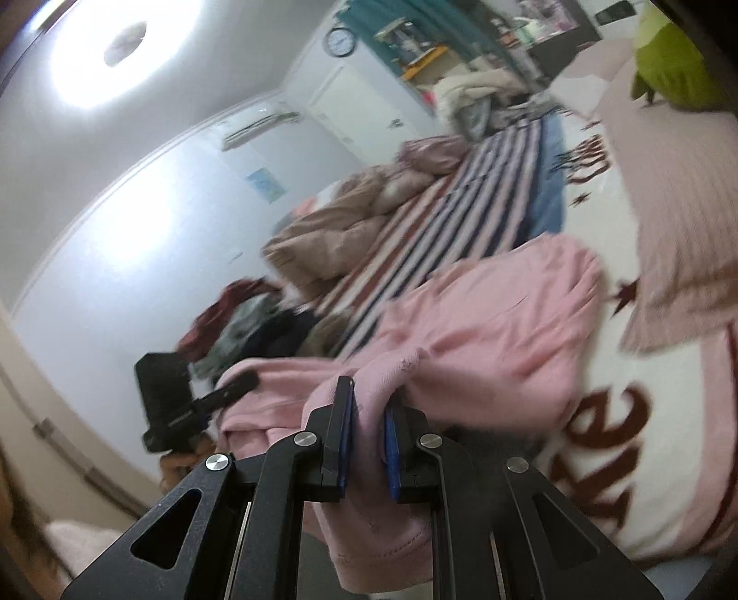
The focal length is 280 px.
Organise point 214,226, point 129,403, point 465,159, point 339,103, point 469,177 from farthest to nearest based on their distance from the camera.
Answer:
1. point 339,103
2. point 214,226
3. point 129,403
4. point 465,159
5. point 469,177

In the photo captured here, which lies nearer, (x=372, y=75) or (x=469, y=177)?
(x=469, y=177)

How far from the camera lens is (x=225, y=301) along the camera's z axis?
0.558 meters

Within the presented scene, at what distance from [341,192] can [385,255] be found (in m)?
0.634

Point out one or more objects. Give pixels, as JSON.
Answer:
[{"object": "garment", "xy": [488, 323]}]

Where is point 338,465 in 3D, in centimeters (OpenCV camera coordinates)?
(-0.6, 4.2, 7.2)

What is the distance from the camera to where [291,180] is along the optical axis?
2944 mm

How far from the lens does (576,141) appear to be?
45.1cm

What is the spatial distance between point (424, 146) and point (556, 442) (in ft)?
3.908

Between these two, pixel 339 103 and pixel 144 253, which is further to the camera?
pixel 339 103

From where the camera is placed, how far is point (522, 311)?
267mm

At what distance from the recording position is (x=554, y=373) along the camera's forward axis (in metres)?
0.189

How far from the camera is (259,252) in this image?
263.5cm

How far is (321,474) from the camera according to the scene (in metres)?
0.069

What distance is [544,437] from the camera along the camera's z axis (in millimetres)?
181

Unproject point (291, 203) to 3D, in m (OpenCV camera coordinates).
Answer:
(-0.778, -1.216, 2.906)

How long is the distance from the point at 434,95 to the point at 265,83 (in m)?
2.525

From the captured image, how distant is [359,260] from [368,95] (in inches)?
116.39
